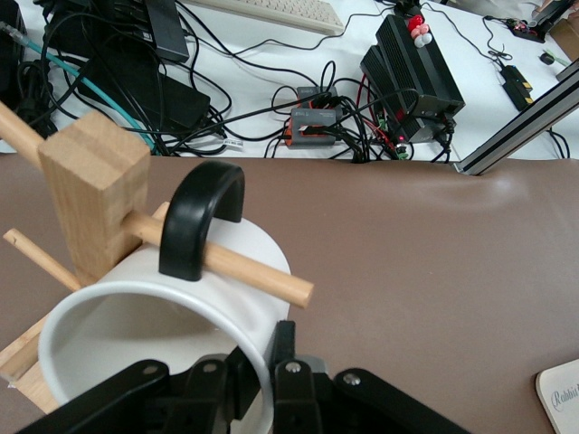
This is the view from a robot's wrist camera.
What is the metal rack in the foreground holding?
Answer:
The rack is wooden, not metal; it holds a mug.
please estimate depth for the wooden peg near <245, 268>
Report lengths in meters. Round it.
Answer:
0.13 metres
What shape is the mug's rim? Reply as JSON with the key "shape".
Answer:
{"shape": "circular"}
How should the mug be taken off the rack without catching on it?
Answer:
Slide the mug along its peg toward the free end until the handle clears it.
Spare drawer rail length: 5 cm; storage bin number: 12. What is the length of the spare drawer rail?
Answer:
The spare drawer rail is 5 cm long.
